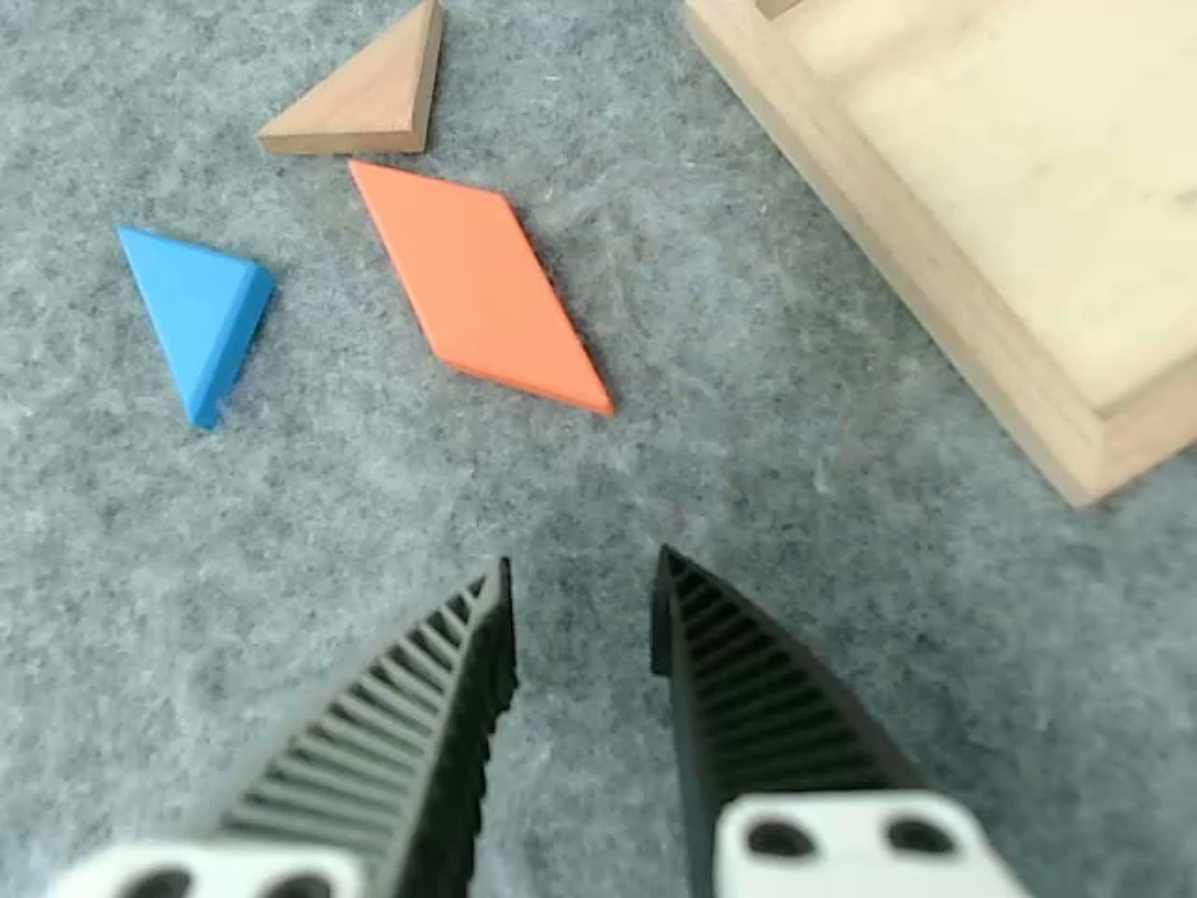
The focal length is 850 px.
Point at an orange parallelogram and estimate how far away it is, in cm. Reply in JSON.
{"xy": [479, 283], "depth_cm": 17.4}
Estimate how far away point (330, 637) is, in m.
0.169
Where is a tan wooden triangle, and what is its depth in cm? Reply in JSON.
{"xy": [367, 98], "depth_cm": 18.8}
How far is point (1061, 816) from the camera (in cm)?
14.6
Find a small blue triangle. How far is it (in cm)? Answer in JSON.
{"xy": [197, 307], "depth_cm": 18.3}
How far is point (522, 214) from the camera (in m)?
0.180
